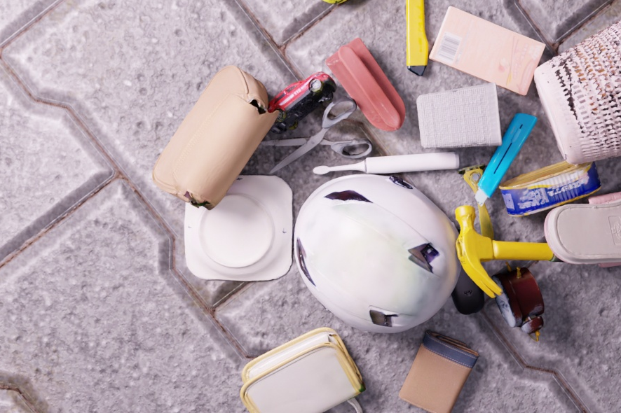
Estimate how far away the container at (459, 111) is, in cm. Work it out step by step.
Edges: (417, 115), (499, 115)
Physical span parallel to the image plane ~ 12.0 cm
Span in pixels = 499 - 417 = 82 px
Focal length ~ 640 px
Distance = focal length * physical span / span in pixels = 640 * 12.0 / 82 = 93.7 cm
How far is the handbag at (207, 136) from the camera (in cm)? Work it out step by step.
Edges: (257, 79), (177, 197)
Physical span parallel to the image plane ~ 20.1 cm
Span in pixels = sqrt((257 - 177)**2 + (197 - 79)**2) = 143 px
Distance = focal length * physical span / span in pixels = 640 * 20.1 / 143 = 90.0 cm
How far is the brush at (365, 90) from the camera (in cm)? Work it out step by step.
Edges: (340, 47), (397, 129)
Physical span parallel to the image plane ~ 14.7 cm
Span in pixels = sqrt((397 - 340)**2 + (129 - 47)**2) = 100 px
Distance = focal length * physical span / span in pixels = 640 * 14.7 / 100 = 94.1 cm
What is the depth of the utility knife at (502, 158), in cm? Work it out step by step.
Edges: (529, 114), (478, 203)
Physical span parallel to the image plane ~ 15.5 cm
Span in pixels = sqrt((529 - 478)**2 + (203 - 114)**2) = 103 px
Distance = focal length * physical span / span in pixels = 640 * 15.5 / 103 = 96.3 cm
